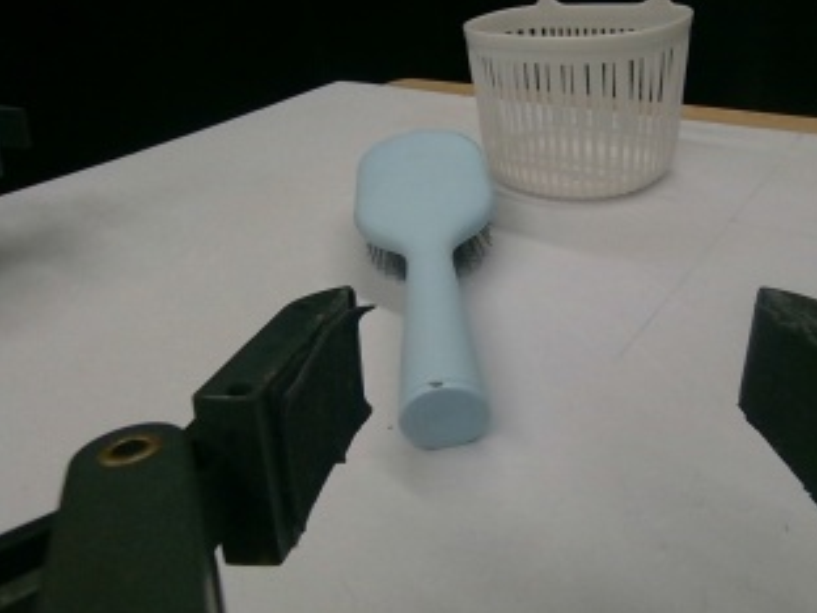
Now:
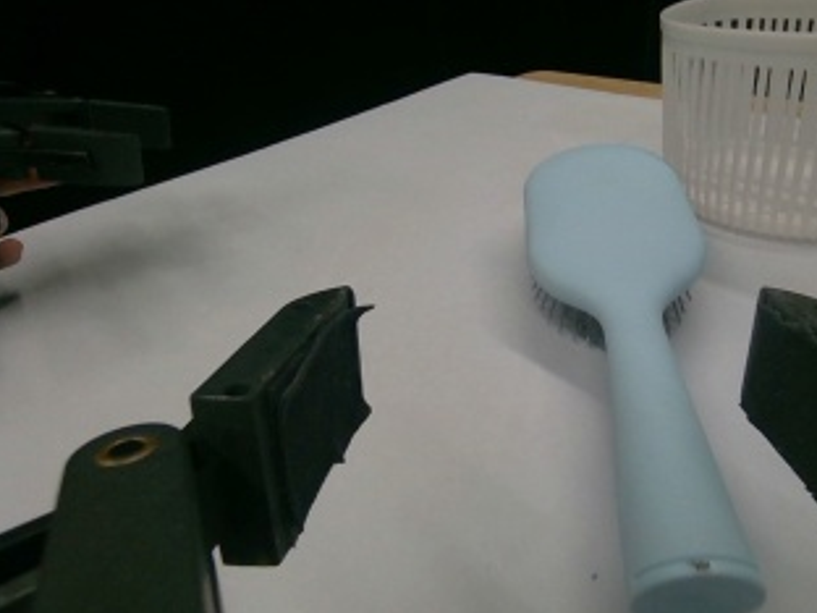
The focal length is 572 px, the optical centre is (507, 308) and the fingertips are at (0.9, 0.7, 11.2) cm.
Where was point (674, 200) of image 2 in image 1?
[473, 167]
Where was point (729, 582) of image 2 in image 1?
[456, 394]
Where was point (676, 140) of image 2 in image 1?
[490, 127]
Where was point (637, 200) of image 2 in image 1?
[444, 169]
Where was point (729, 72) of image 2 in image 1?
[518, 69]
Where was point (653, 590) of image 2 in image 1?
[410, 406]
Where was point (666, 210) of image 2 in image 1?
[465, 175]
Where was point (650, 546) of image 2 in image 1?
[410, 381]
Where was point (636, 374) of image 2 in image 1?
[421, 285]
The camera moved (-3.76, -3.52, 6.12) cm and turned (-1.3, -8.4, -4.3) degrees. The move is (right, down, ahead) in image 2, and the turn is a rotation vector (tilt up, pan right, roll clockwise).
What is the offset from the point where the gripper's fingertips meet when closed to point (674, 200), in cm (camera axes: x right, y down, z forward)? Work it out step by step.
In image 1: (473, 167)
Lens distortion: small
Corrected for the turn = (473, 167) rotated by (1.3, 8.4, 4.3) degrees = (568, 154)
Disparity in x = 568 - 674 = -106 px
Pixels from centre = 568 - 507 = 61 px
Depth = (focal length * move right - pixels from centre * move ahead) / disparity = (572 * (-3.76) - 61 * 6.12) / (-106) = (-2150.72 - 373.32) / (-106) = -2524.04 / (-106) = 23.8 cm
Right of the camera = (x - centre x) * depth / focal length = (674 - 507) * 23.8 / 572 = 6.9 cm
Down from the camera = (y - centre y) * depth / focal length = (200 - 308) * 23.8 / 572 = -4.5 cm
From the fingertips = (right, down, depth) - fingertips = (6.9, -4.5, 23.8) - (0.9, 0.7, 11.2) = (6.0, -5.2, 12.6) cm
Between the fingers? no
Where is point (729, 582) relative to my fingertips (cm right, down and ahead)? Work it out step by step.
In image 1: (456, 394)
Lens distortion: small
Corrected for the turn = (456, 394) rotated by (1.3, 8.4, 4.3) degrees = (534, 380)
Disparity in y = 380 - 582 = -202 px
Pixels from centre = 380 - 308 = 72 px
Depth = (focal length * move down - pixels from centre * move ahead) / disparity = (572 * (-3.52) - 72 * 6.12) / (-202) = (-2013.44 - 440.64) / (-202) = -2454.08 / (-202) = 12.1 cm
Right of the camera = (x - centre x) * depth / focal length = (729 - 507) * 12.1 / 572 = 4.7 cm
Down from the camera = (y - centre y) * depth / focal length = (582 - 308) * 12.1 / 572 = 5.8 cm
From the fingertips = (right, down, depth) - fingertips = (4.7, 5.8, 12.1) - (0.9, 0.7, 11.2) = (3.8, 5.1, 0.9) cm
Between the fingers? no
